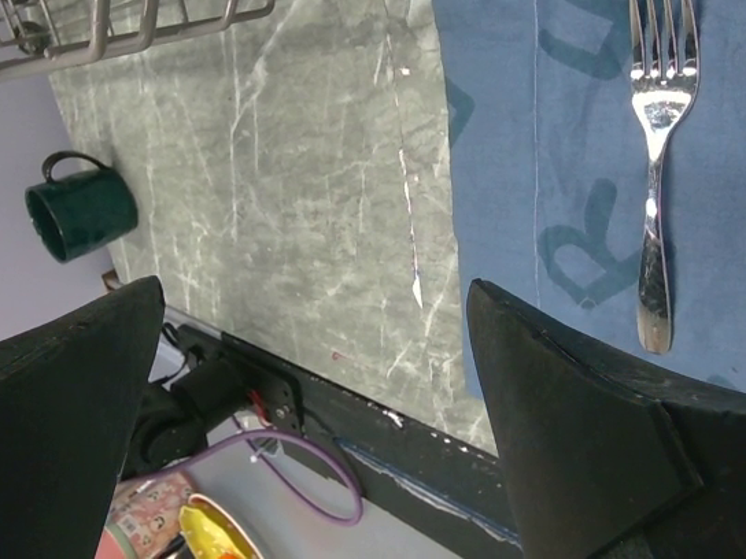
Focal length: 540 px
> Compared with panning left, does panning the camera right carry more or less chance of the fork at pixel <664, 93> blocking the middle of the view?
more
> If the fork at pixel <664, 93> were shoved to the right across the picture, would it head toward the edge or the middle?
the edge
